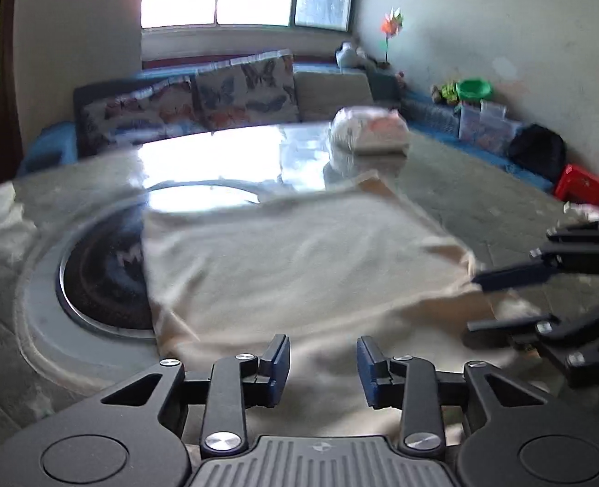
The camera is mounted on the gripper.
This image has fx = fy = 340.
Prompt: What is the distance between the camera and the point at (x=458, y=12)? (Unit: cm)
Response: approx. 195.8 centimeters

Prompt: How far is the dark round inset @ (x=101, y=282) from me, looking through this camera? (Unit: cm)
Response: approx. 25.7 centimeters

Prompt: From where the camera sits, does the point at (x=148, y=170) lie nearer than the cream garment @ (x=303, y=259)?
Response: no

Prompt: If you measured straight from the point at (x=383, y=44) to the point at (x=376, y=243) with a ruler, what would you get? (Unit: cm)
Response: approx. 307.0 centimeters

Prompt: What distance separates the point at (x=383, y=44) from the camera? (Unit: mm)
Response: approx. 2687 millimeters

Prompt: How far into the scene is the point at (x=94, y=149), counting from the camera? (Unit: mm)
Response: approx. 1401 millimeters

